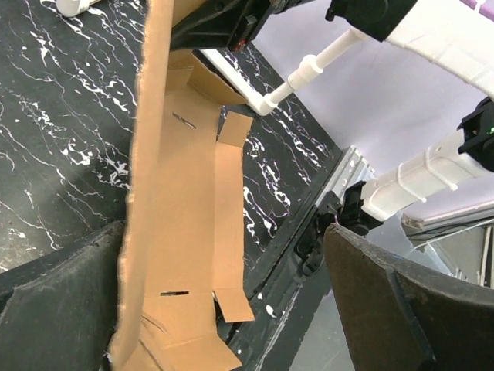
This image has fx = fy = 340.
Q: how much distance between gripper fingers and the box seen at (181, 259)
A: 35.0 centimetres.
